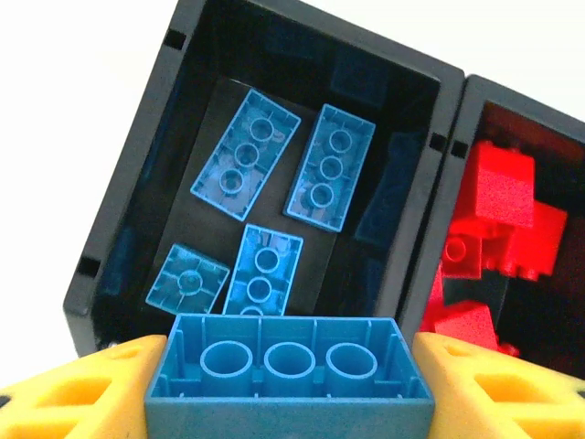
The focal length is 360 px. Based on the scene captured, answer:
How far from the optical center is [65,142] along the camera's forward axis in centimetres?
20.0

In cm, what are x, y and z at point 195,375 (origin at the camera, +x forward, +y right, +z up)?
(6.9, -1.8, -3.0)

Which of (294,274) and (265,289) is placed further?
(294,274)

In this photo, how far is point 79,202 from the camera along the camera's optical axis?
0.201 m

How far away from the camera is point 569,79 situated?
0.252 metres

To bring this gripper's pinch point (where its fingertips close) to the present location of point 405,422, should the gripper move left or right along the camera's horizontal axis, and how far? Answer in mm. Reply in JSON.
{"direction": "right", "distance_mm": 18}

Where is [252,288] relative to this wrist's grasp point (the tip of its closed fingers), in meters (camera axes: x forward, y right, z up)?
(0.099, -0.019, -0.001)

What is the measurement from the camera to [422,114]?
0.159m

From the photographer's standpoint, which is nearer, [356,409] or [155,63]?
[356,409]

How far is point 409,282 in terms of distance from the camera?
14.6cm

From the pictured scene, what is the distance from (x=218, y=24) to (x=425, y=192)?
117 millimetres

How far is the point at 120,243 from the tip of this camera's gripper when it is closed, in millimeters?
83

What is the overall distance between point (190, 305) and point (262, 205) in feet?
0.229

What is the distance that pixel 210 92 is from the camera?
20.6cm

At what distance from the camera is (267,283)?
0.192 meters

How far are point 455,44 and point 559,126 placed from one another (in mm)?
111

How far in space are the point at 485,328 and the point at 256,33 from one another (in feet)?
0.596

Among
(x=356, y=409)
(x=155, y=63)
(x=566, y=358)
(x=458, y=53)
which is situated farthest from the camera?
(x=458, y=53)

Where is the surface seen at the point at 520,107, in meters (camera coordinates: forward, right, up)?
(0.156, 0.103, 0.050)

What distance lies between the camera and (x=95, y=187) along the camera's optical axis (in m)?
0.202

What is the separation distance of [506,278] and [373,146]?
13.0 cm

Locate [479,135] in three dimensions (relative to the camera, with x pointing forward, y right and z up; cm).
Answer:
(18.0, 9.7, 4.3)

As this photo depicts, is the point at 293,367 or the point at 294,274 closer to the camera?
the point at 293,367

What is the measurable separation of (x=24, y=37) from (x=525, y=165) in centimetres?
27.9

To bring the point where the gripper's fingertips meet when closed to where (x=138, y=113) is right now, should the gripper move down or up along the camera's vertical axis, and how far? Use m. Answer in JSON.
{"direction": "up", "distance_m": 0.075}

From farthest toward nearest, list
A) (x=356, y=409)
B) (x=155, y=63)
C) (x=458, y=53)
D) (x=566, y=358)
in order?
(x=458, y=53) → (x=566, y=358) → (x=155, y=63) → (x=356, y=409)

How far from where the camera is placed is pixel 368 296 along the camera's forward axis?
152 mm
